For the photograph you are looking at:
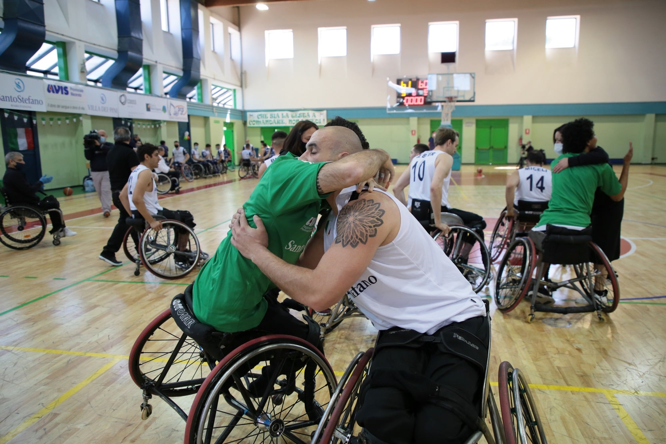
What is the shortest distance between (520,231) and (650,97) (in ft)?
70.8

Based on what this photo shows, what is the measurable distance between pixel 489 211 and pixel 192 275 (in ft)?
18.7

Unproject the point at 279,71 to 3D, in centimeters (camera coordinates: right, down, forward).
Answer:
(-280, -782, 2322)

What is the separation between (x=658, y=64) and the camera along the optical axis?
20516mm

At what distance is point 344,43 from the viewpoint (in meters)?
22.7

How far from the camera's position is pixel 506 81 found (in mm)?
21562

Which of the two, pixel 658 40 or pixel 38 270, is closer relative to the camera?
pixel 38 270

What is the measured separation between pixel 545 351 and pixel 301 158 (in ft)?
7.40

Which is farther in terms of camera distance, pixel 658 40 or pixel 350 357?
pixel 658 40

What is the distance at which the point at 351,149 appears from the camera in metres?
1.64

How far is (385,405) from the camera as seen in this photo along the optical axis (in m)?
1.31

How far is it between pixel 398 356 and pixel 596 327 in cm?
256

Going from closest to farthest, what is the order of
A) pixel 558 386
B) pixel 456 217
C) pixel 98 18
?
pixel 558 386, pixel 456 217, pixel 98 18

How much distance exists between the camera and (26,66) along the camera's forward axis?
11.1 meters

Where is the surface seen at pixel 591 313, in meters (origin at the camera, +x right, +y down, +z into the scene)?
(2.09, 0.74, 3.60)

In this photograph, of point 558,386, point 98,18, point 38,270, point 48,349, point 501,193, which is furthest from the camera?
point 98,18

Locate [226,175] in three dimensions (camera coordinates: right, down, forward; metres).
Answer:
(-4.38, -1.92, 18.34)

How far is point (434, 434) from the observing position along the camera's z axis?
4.10 ft

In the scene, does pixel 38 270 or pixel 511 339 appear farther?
pixel 38 270

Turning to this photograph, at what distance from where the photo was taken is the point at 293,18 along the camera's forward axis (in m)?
22.7

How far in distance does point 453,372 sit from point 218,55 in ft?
73.0

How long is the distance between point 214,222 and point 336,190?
6448 mm

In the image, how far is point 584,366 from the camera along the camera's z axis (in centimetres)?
272
